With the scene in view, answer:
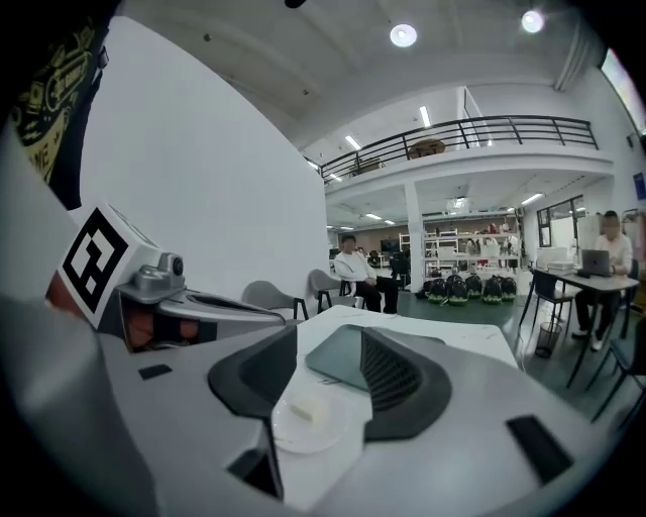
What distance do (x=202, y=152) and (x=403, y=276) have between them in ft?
12.518

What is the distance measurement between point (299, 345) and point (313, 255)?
142.5 cm

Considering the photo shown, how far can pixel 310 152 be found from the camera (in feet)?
19.620

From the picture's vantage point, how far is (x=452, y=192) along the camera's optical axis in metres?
3.431

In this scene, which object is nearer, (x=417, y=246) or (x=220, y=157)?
(x=220, y=157)

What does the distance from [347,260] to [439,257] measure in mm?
1958

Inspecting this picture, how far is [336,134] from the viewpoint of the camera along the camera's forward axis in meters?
5.120

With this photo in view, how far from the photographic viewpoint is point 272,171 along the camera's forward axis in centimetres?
135.4

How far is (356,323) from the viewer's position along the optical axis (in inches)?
21.83

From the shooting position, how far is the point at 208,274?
913 mm

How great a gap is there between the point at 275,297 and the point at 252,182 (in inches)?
41.29

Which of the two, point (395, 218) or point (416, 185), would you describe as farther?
point (395, 218)

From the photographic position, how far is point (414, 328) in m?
0.461

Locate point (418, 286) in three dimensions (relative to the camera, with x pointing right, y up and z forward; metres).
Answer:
(1.836, -0.638, 2.786)

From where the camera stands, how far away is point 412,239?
2.859 m

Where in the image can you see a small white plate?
(332,429)

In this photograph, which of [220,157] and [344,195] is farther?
[344,195]

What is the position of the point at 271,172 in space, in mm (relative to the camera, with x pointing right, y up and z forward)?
(-562, 820, 1348)
